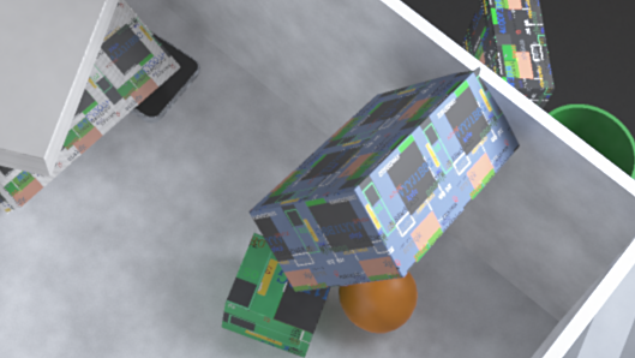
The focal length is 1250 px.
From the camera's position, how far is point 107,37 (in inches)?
39.08

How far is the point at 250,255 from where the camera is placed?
944 millimetres

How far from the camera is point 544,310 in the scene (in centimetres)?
101.7

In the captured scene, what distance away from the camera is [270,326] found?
938 mm

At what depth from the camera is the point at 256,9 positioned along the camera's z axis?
39.13 inches

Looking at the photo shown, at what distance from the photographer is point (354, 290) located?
949 millimetres

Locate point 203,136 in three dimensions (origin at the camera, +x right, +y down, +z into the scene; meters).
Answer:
(-0.095, -0.035, 1.047)

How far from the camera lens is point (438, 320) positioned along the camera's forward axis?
100.2 cm

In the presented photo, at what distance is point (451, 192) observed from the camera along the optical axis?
811 millimetres

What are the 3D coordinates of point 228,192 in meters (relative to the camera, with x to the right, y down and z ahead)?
(-0.072, 0.011, 1.028)

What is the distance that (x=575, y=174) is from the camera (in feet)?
2.80

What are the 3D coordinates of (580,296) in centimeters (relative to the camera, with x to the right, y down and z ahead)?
(20.3, 9.1, 96.3)
